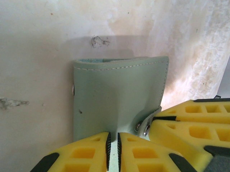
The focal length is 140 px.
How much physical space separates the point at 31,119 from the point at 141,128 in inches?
2.90

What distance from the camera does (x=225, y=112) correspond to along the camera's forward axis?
8.8 cm

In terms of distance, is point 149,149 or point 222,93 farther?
point 222,93

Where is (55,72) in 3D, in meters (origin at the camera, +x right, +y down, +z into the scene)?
(-0.029, -0.007, 0.070)

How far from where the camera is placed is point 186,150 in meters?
0.07

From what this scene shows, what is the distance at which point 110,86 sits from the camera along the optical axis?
76 millimetres

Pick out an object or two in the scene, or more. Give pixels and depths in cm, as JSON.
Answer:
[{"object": "card holder", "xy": [119, 97], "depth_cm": 8.4}]

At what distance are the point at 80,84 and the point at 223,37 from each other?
32.2 cm

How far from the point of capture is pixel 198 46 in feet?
0.64

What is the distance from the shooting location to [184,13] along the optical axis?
139 millimetres

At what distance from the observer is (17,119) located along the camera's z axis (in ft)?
0.21

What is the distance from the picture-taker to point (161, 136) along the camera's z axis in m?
0.09

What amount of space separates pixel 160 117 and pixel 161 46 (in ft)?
0.22

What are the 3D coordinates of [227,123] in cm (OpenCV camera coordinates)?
(7.0, 2.2, 8.4)

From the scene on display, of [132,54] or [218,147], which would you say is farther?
[132,54]

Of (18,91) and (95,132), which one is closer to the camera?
(18,91)

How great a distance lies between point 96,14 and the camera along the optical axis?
75 mm

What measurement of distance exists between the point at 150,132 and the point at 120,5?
0.279ft
